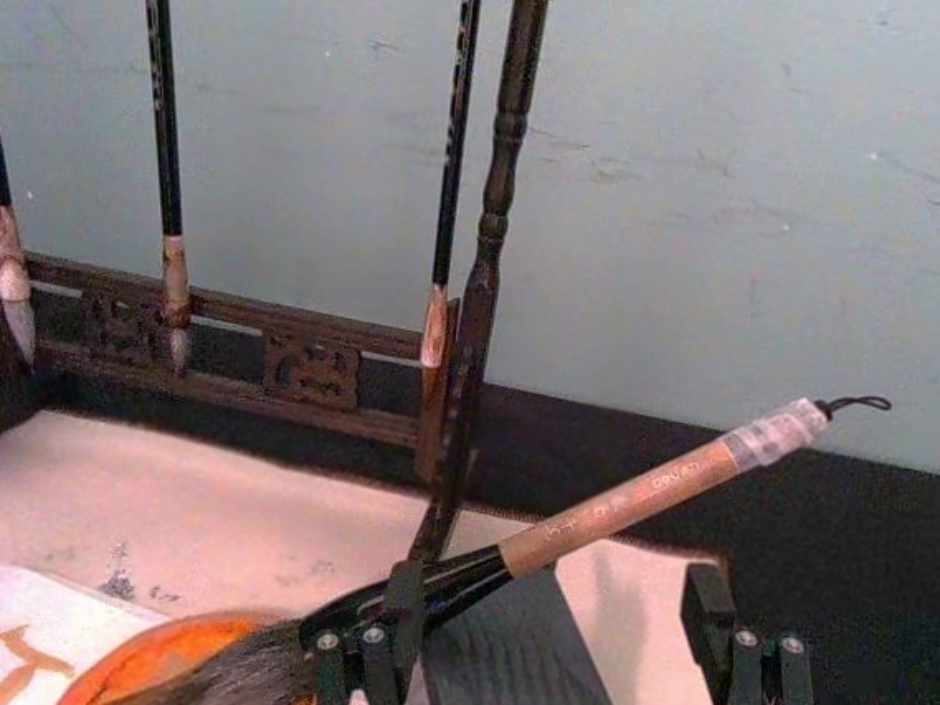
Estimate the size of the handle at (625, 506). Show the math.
Physical size ~ 11.3 cm
Endpoints: (507, 563), (823, 413)
Size in the image = sqrt((823 - 507)**2 + (563 - 413)**2) = 350 px
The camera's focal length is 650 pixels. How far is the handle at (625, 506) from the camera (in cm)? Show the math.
Distance = focal length * physical size / size in the image = 650 * 11.3 / 350 = 21.0 cm
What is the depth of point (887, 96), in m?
0.381
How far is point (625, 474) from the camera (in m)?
0.414
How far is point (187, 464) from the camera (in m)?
0.350
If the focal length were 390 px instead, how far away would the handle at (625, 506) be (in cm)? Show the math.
Distance = focal length * physical size / size in the image = 390 * 11.3 / 350 = 12.6 cm
